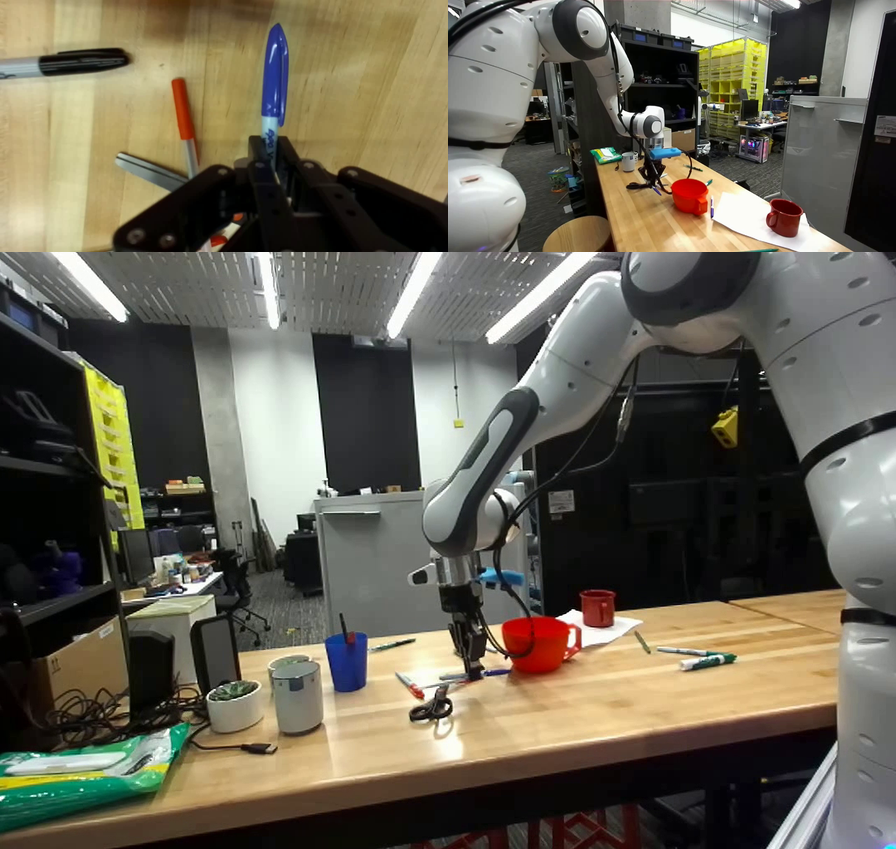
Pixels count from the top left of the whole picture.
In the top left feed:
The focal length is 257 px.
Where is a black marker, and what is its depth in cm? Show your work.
Position in the image: (84, 62)
Opposite edges: (63, 51), (65, 75)
Size in the image = sqrt((65 - 63)**2 + (75 - 51)**2) = 24 px
Physical size ~ 1.4 cm
Distance = focal length * physical size / size in the image = 257 * 1.4 / 24 = 15.0 cm
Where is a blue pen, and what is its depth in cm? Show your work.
Position in the image: (274, 76)
Opposite edges: (262, 93), (286, 95)
Size in the image = sqrt((286 - 262)**2 + (95 - 93)**2) = 24 px
Physical size ~ 1.4 cm
Distance = focal length * physical size / size in the image = 257 * 1.4 / 24 = 15.0 cm
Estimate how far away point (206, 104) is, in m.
0.188
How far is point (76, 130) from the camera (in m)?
0.183
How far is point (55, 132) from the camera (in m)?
0.181
